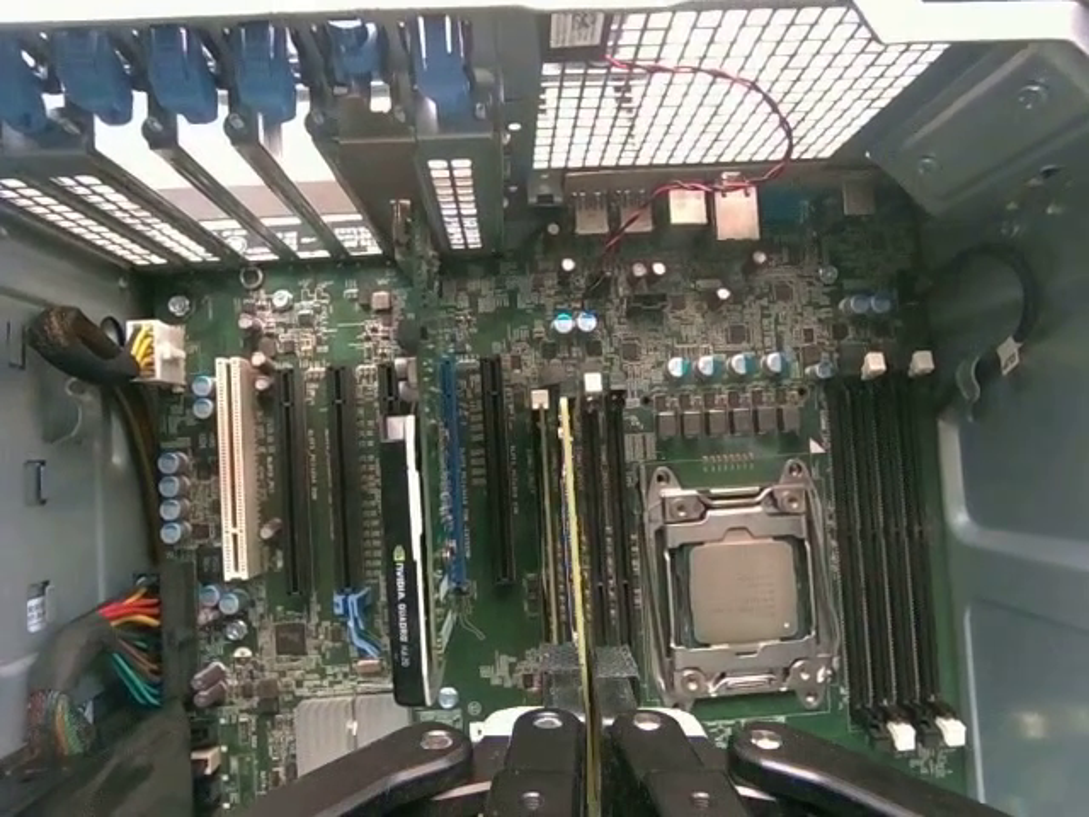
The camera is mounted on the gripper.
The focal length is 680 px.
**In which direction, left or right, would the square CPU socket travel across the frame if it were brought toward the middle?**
left

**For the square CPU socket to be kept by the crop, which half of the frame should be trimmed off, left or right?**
left

